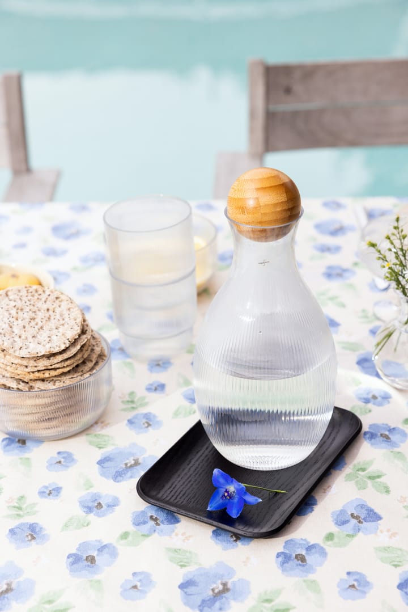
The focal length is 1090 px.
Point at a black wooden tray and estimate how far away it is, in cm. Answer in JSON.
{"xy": [262, 518], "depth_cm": 98.1}
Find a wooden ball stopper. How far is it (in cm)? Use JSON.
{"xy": [263, 203], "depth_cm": 91.6}
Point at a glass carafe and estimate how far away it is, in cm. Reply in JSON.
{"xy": [264, 342], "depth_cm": 97.2}
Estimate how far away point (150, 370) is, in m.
1.211
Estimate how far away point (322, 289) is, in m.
1.351
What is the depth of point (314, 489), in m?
1.011
